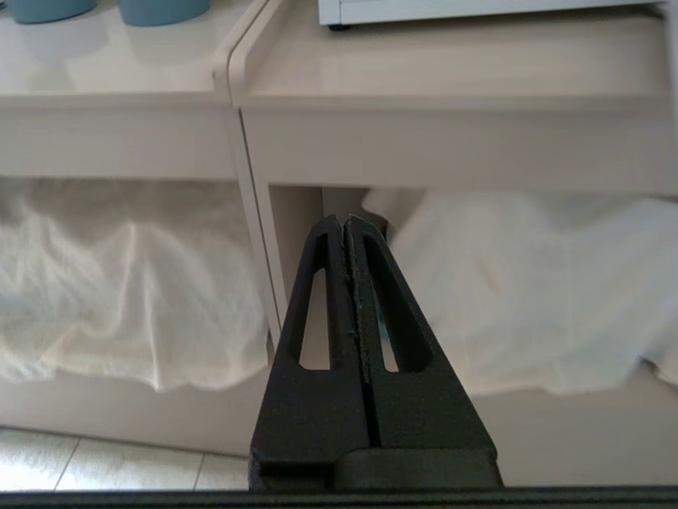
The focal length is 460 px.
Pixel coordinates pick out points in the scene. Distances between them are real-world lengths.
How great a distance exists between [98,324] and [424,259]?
1.901 feet

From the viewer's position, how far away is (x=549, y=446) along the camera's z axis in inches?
32.09

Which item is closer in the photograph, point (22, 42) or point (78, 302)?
point (22, 42)

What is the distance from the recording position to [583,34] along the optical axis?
1.498ft

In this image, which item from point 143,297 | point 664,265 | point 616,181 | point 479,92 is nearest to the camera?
point 479,92

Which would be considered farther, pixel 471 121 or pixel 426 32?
pixel 426 32

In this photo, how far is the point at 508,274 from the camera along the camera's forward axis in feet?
2.143

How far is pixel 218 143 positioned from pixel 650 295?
23.48 inches

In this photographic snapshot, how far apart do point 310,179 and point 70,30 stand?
38.9 centimetres

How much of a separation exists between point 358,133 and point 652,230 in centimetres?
41.6

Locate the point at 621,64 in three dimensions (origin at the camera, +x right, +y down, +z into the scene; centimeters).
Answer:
(24.3, -16.4, 41.1)

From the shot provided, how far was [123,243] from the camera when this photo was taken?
2.327ft

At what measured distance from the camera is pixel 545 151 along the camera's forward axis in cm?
41.8

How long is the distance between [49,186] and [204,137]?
1.609 ft

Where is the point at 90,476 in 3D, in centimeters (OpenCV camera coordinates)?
(-58.0, 51.4, 100.4)

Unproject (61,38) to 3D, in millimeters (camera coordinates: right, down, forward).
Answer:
(-345, -268, 535)

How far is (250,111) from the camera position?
41.7 centimetres

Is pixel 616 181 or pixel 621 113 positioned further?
pixel 616 181

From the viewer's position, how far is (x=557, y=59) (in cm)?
42.2

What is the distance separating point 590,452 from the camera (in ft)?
2.672

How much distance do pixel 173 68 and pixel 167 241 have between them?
0.329 meters

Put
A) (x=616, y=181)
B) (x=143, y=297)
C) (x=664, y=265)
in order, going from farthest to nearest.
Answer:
(x=143, y=297), (x=664, y=265), (x=616, y=181)

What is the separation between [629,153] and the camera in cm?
41.3
